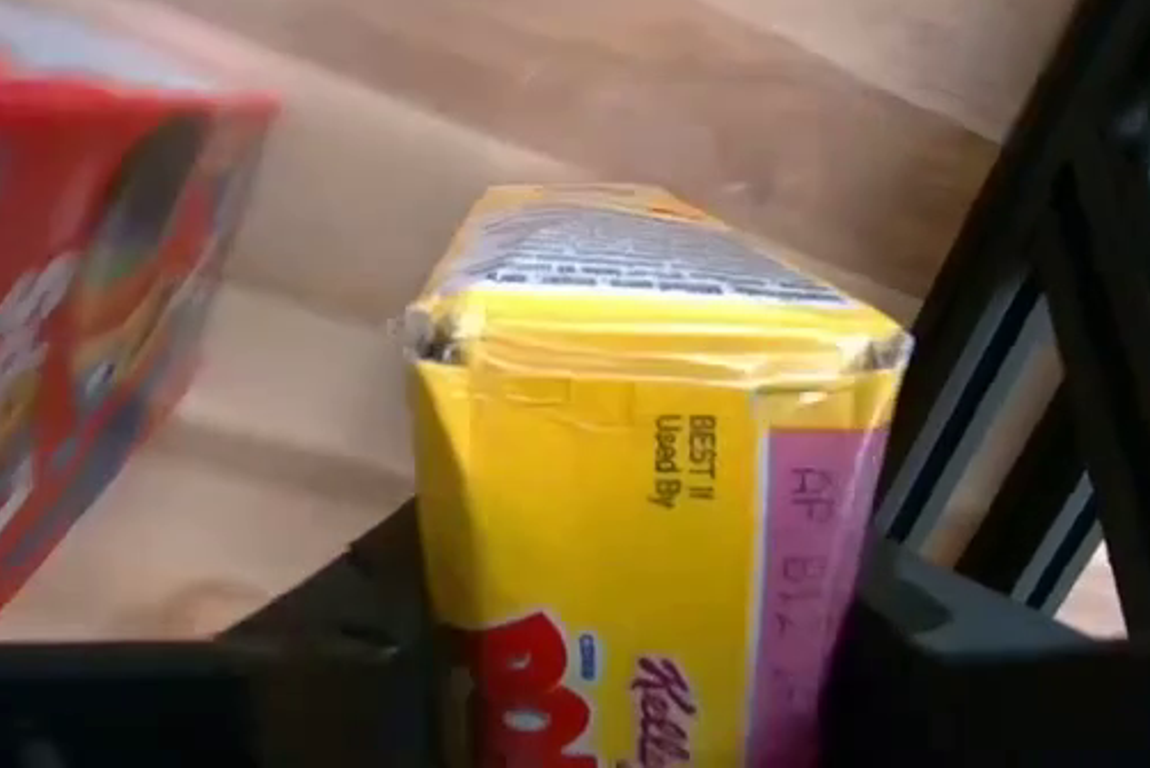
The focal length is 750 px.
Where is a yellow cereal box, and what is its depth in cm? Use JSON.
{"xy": [654, 379], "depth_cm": 6.2}
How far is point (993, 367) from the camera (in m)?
0.205
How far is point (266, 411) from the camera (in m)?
0.191
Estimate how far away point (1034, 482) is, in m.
0.222
